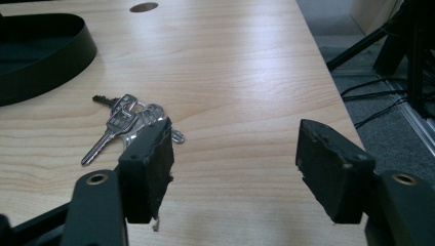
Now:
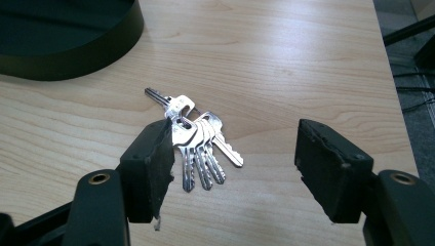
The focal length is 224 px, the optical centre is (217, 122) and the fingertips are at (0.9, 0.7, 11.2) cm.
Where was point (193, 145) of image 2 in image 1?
[134, 132]
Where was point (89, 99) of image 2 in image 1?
[38, 115]
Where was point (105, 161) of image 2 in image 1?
[47, 162]
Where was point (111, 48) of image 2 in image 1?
[60, 69]
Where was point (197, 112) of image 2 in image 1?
[141, 105]
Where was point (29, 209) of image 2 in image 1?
out of view
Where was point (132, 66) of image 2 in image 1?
[83, 82]
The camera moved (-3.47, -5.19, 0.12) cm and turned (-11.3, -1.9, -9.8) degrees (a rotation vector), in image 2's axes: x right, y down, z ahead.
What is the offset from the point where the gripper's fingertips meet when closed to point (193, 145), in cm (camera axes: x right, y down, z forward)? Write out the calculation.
Same point in image 1: (134, 132)
Lens distortion: small
Corrected for the turn = (134, 132) rotated by (11.3, 1.9, 9.8) degrees = (144, 74)
Shift in y = 74 - 145 = -71 px
Pixels from centre = 74 - 122 = -48 px
Depth = (focal length · move down - pixels from centre · move ahead) / shift = (224 · (-5.19) - (-48) · 0.12) / (-71) = (-1162.56 - (-5.76)) / (-71) = -1156.8 / (-71) = 16.3 cm
Right of the camera = (x - centre x) · depth / focal length = (193 - 217) · 16.3 / 224 = -1.7 cm
Down from the camera = (y - centre y) · depth / focal length = (145 - 122) · 16.3 / 224 = 1.7 cm
From the fingertips = (right, down, depth) - fingertips = (-1.7, 1.7, 16.3) - (0.9, 0.7, 11.2) = (-2.6, 1.0, 5.1) cm
Between the fingers? no
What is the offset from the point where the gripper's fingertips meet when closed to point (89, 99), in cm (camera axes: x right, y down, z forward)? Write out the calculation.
Same point in image 1: (38, 115)
Lens distortion: small
Corrected for the turn = (38, 115) rotated by (11.3, 1.9, 9.8) degrees = (51, 40)
Shift in y = 40 - 99 = -59 px
Pixels from centre = 40 - 122 = -82 px
Depth = (focal length · move down - pixels from centre · move ahead) / shift = (224 · (-5.19) - (-82) · 0.12) / (-59) = (-1162.56 - (-9.84)) / (-59) = -1152.72 / (-59) = 19.5 cm
Right of the camera = (x - centre x) · depth / focal length = (89 - 217) · 19.5 / 224 = -11.1 cm
Down from the camera = (y - centre y) · depth / focal length = (99 - 122) · 19.5 / 224 = -2.0 cm
From the fingertips = (right, down, depth) - fingertips = (-11.1, -2.0, 19.5) - (0.9, 0.7, 11.2) = (-12.0, -2.7, 8.3) cm
Between the fingers? no
